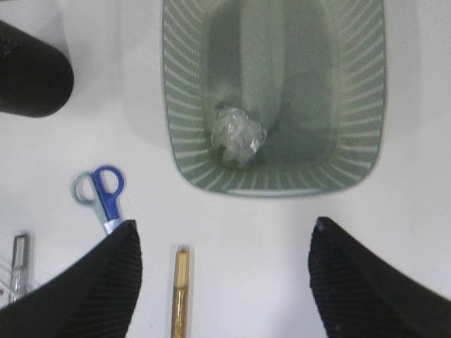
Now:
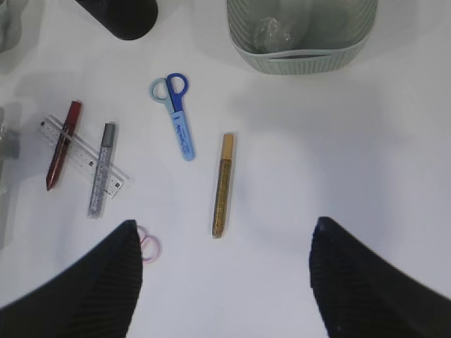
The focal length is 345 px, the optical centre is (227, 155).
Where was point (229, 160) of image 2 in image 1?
[185, 289]
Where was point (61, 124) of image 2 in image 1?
out of view
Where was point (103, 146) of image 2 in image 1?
[15, 270]
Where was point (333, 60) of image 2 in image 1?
[317, 183]
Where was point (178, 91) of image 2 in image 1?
[111, 191]
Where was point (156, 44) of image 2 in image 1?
[75, 122]
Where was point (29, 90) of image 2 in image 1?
out of view
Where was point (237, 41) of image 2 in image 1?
[186, 161]
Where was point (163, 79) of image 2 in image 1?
[90, 175]
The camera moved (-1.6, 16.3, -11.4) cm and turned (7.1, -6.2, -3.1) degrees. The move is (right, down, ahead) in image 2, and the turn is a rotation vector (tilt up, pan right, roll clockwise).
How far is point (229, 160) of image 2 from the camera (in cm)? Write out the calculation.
Same point in image 1: (185, 289)
Lens distortion: small
Without the rotation = (185, 289) rotated by (-7.1, 6.2, 3.1) degrees = (213, 338)
Parallax in y = 338 - 160 = 178 px
Pixels from centre = 338 - 155 = 183 px
Depth = (focal length * move down - pixels from centre * move ahead) / parallax = (345 * 16.3 - 183 * (-11.4)) / 178 = (5623.5 - (-2086.2)) / 178 = 7709.7 / 178 = 43.3 cm
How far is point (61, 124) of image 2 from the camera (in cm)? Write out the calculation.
Same point in image 1: out of view, so can't triangulate
Depth ~ 50.7 cm
